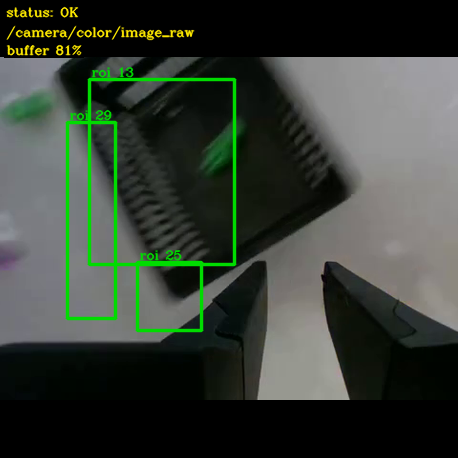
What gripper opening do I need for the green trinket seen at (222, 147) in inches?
0.7
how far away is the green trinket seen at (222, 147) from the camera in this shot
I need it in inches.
8.0
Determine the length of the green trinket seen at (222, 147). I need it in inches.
1.7
